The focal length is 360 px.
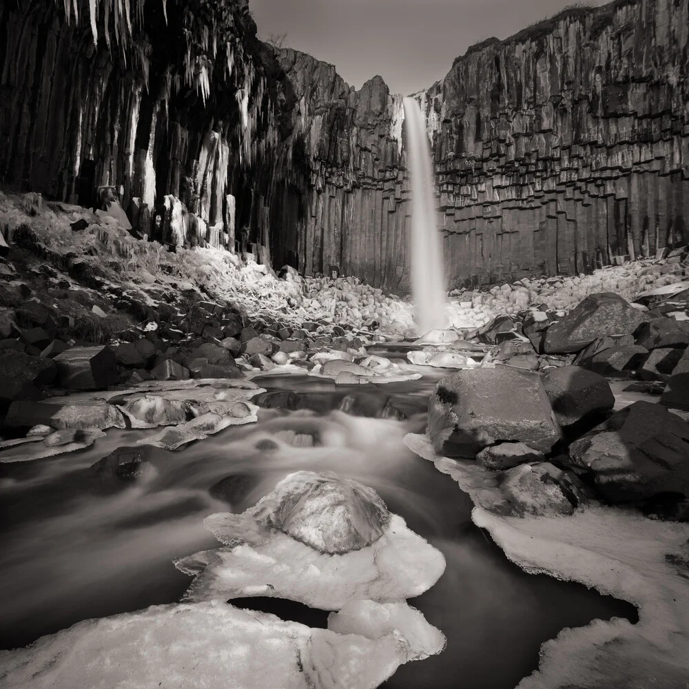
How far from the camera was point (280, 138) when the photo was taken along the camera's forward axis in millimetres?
18547

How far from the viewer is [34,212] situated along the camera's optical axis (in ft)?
28.5

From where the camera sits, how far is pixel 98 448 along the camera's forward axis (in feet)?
12.3

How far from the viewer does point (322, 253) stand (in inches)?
849

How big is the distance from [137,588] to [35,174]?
11.6 meters

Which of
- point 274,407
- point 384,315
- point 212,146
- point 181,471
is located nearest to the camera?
point 181,471

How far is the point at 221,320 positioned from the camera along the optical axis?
35.9 ft

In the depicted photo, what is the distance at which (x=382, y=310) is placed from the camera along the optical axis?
18938mm

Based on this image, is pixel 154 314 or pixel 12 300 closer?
pixel 12 300

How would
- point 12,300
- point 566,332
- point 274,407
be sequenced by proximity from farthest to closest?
point 566,332, point 12,300, point 274,407

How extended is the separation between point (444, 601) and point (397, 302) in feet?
62.0

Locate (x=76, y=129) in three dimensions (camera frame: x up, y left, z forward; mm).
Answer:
(6047, 7542, 10016)

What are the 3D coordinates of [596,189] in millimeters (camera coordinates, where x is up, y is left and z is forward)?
(8202, -13294, 18766)

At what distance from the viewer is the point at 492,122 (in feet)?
65.5

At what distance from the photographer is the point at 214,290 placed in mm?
12102

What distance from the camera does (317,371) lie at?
342 inches

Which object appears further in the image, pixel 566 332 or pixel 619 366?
pixel 566 332

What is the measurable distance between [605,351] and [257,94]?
55.0ft

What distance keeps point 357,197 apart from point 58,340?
1938 cm

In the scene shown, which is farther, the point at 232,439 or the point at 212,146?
the point at 212,146

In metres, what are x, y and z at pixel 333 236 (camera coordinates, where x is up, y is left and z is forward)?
(6.61, 0.65, 21.80)

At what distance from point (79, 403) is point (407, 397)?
4.71 meters

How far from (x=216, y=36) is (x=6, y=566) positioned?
1685 cm
